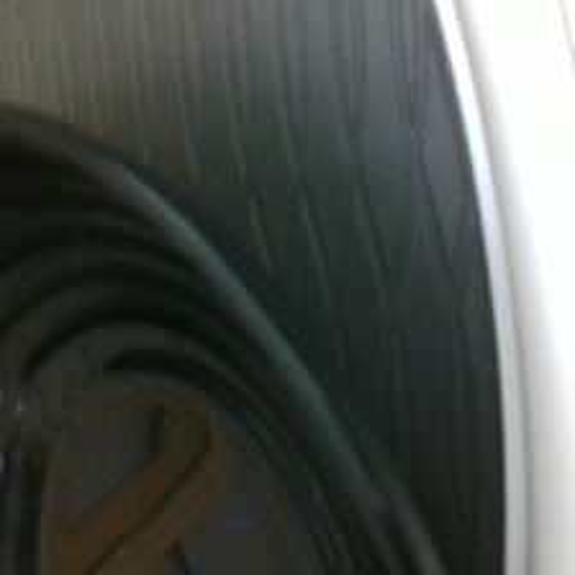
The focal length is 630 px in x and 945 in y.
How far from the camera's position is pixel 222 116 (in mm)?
112

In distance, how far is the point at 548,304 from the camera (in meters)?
0.094

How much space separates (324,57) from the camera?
0.340 feet

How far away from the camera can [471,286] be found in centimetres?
9.9

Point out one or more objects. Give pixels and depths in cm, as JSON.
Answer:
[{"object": "lazy Susan", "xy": [532, 257], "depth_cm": 9.4}, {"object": "dark grey shelf", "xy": [334, 193], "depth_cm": 10.6}]

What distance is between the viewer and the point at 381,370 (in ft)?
0.350

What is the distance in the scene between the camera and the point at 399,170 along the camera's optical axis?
0.101 metres

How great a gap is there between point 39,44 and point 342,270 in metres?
0.068

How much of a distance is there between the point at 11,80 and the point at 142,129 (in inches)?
1.22

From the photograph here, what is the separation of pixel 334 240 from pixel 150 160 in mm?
38

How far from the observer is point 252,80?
109mm

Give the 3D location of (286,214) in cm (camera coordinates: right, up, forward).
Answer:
(-0.2, 0.9, 11.0)

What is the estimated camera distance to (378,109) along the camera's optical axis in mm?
101

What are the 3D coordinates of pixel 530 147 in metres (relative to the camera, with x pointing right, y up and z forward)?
(0.034, 0.014, 0.092)

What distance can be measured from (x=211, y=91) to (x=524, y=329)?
5.9cm
